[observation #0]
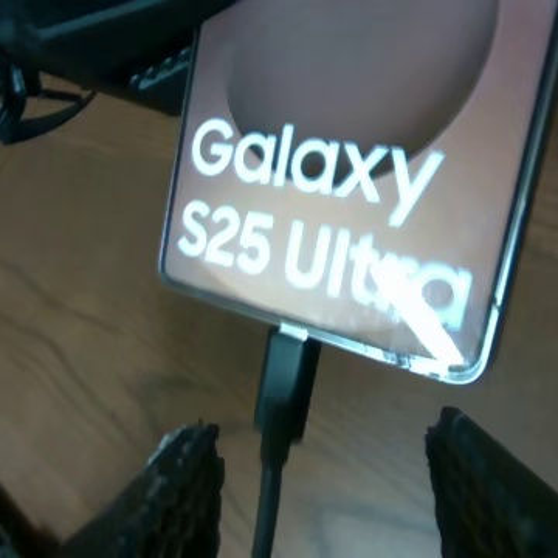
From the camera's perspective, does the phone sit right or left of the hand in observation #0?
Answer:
Right
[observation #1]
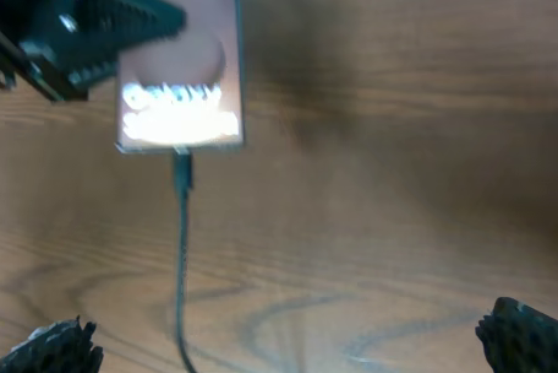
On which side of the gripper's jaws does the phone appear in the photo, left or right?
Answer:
Left
